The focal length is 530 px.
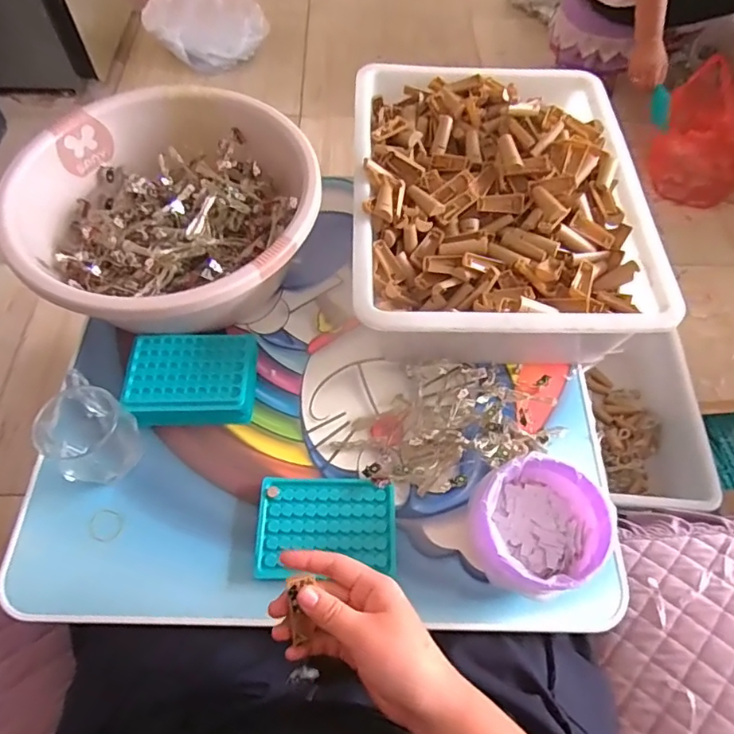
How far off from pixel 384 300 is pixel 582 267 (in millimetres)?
210

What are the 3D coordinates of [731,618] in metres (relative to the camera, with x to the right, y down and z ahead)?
(0.379, 0.261, 0.554)

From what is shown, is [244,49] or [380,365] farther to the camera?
[244,49]

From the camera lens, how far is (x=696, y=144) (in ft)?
4.787

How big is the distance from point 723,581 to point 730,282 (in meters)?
1.025

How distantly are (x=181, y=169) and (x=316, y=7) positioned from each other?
1.635 m

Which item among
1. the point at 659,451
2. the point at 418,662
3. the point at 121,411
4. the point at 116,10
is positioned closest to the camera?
the point at 418,662

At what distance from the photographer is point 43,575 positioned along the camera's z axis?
50.5cm

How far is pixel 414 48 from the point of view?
190.0 cm

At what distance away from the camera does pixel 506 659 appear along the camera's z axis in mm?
471

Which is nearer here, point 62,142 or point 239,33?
point 62,142

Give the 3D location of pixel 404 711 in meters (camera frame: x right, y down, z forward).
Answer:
(0.024, 0.222, 0.344)

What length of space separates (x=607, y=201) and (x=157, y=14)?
1.703m

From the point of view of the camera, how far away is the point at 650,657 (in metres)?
0.543

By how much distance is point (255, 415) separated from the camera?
582 millimetres

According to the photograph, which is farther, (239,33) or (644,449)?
(239,33)

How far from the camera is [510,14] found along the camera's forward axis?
1957mm

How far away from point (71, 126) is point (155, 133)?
9.2 cm

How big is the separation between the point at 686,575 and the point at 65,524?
649 millimetres

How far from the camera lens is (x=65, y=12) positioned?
4.892 ft

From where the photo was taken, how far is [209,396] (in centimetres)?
55.3

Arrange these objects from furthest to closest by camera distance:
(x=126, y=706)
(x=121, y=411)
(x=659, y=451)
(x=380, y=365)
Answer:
(x=659, y=451)
(x=380, y=365)
(x=121, y=411)
(x=126, y=706)

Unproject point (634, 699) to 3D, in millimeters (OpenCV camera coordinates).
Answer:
(266, 330, 528)
